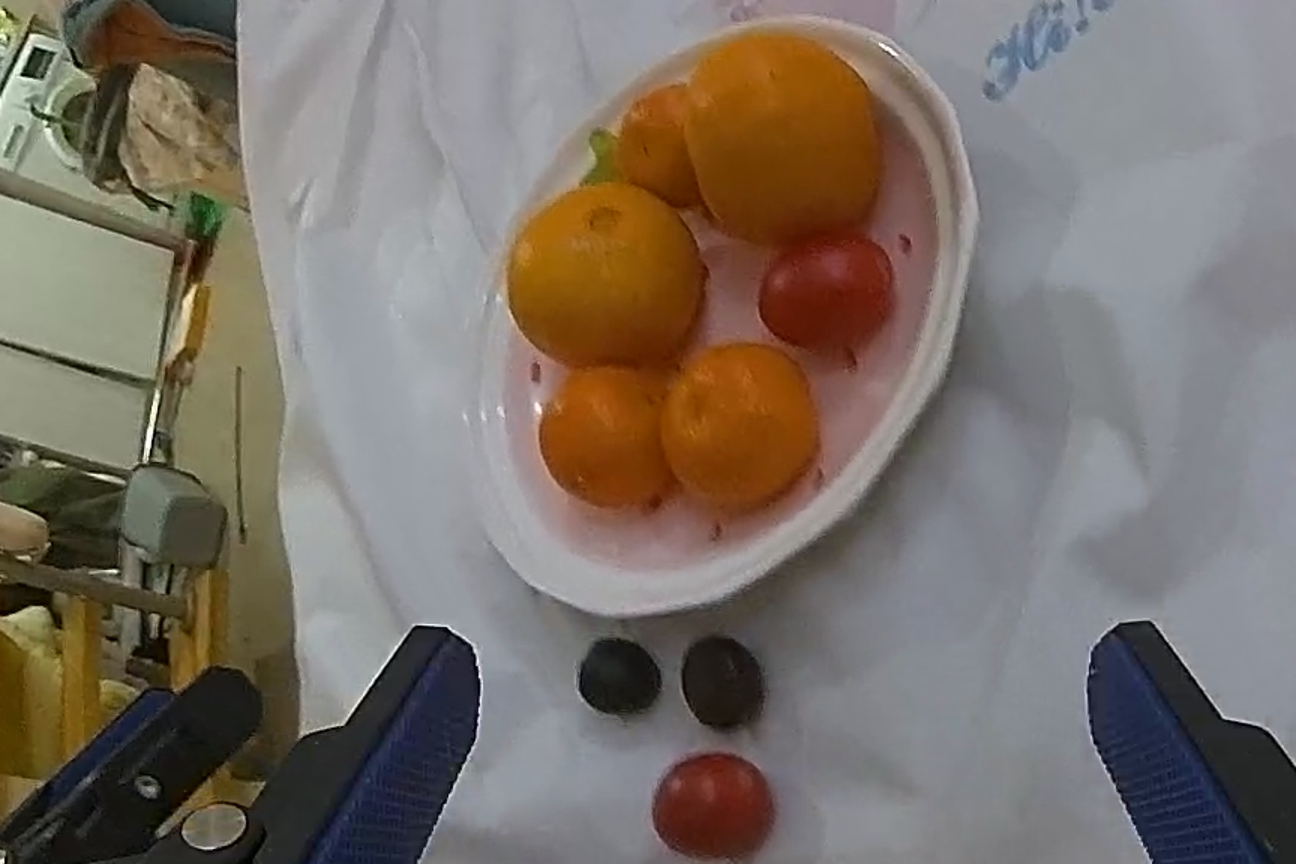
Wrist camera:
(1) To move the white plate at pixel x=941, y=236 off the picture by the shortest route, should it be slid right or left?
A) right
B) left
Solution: A
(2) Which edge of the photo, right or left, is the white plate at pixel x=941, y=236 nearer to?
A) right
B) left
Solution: A
